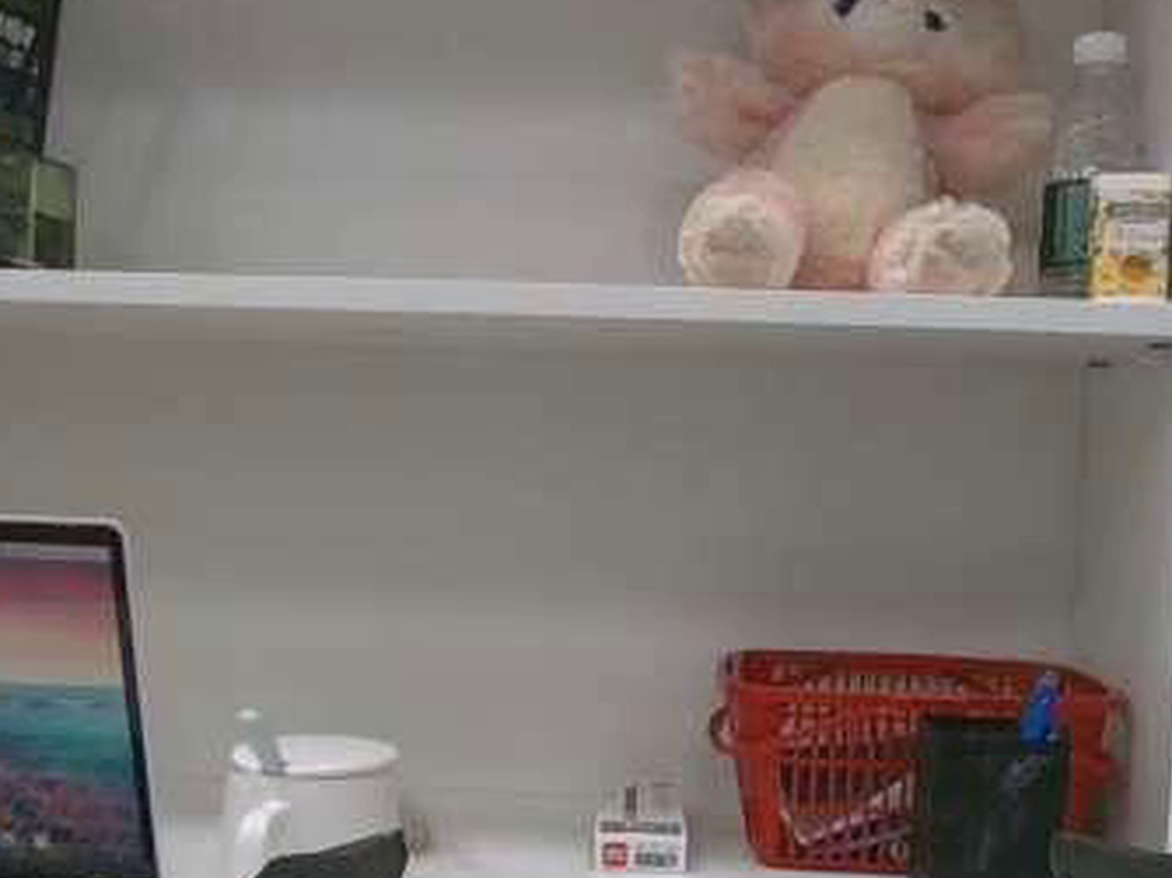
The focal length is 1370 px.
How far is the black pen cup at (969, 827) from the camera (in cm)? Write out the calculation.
True size ≈ 7.4 cm
Edge pixels: (915, 824), (1055, 834)
Size in the image = √((1055 - 915)² + (834 - 824)²) = 140 px
Distance from the camera = focal length × true size / size in the image = 1370 × 7.4 / 140 = 72.4 cm
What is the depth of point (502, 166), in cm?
98.6
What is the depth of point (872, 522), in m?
0.99
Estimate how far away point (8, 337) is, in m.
1.01
